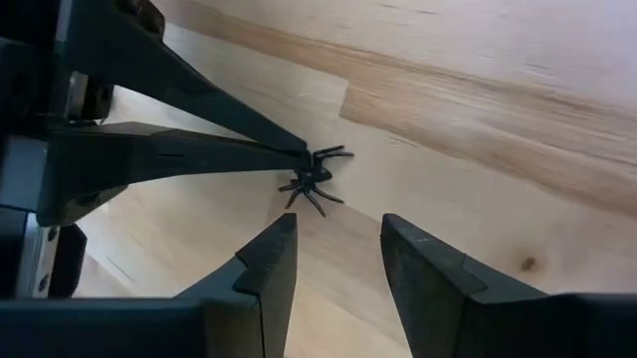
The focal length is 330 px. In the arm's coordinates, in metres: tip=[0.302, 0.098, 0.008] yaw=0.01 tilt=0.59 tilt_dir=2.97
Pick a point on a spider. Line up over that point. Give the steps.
Spider: at (314, 177)
Where the gripper would land: (366, 218)
Gap right in the image ≈ -0.022 m
Gap up in the image ≈ 0.013 m
Image right, in the arm's axes = (cos(yaw), sin(yaw)) = (cos(0.01), sin(0.01)) = (1.000, 0.010)
Image up, in the arm's axes = (-sin(yaw), cos(yaw)) = (-0.010, 1.000)
Move = gap right × image right + gap up × image up = -0.022 × (1.000, 0.010) + 0.013 × (-0.010, 1.000) = (-0.022, 0.013) m
New position = tip + move = (0.302, 0.098) + (-0.022, 0.013) = (0.280, 0.111) m
Distance to move = √((-0.022)² + 0.013²) = 0.026 m
Already lined up (within 0.02 m)? 0.026 ≥ 0.02, so no
